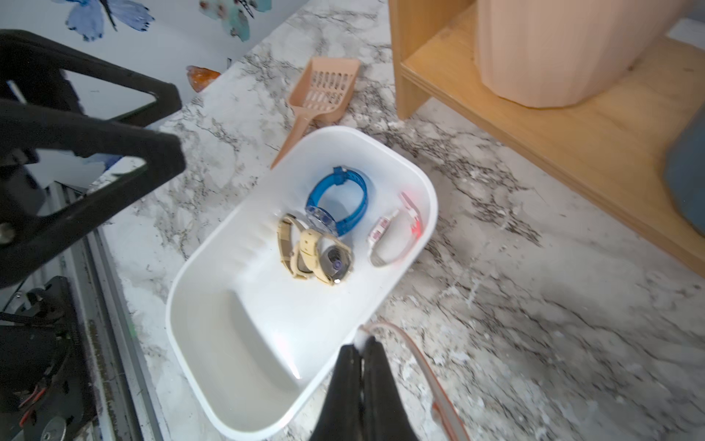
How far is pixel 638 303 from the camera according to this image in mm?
201

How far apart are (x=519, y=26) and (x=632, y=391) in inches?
10.10

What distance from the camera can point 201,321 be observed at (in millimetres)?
239

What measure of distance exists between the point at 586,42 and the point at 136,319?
470 mm

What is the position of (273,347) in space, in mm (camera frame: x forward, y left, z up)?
(248, 80, -120)

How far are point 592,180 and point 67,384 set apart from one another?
0.527 meters

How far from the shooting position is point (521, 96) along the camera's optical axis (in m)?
0.192

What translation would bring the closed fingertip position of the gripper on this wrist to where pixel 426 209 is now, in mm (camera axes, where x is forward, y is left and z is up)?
(120, -63, 58)

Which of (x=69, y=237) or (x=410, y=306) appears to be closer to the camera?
(x=69, y=237)

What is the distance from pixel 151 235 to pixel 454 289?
1.291ft

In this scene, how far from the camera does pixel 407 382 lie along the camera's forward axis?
0.703ft

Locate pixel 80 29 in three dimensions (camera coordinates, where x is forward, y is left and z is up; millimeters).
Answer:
(359, 398, 256)

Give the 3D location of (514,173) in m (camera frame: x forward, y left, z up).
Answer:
(0.264, -0.173, 0.045)

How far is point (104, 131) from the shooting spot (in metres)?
0.088

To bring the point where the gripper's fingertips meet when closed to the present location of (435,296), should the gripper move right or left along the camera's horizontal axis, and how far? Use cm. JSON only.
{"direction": "right", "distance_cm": 7.7}

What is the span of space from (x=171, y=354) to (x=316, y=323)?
0.170m

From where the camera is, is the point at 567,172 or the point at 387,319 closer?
the point at 567,172

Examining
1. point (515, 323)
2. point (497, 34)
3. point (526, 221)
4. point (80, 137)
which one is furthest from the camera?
point (526, 221)

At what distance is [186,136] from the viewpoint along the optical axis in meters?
0.405

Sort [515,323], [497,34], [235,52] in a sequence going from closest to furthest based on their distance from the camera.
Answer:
[497,34]
[515,323]
[235,52]

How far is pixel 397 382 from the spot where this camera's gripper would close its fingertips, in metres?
0.151

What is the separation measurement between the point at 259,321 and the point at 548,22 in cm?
31.9

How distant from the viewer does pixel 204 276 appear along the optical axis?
0.820ft

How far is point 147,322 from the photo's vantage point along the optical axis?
293mm

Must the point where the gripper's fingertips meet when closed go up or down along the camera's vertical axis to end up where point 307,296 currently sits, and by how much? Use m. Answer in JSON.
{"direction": "down", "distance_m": 0.025}

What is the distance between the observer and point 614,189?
0.166 metres

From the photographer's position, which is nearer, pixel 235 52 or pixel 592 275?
pixel 592 275
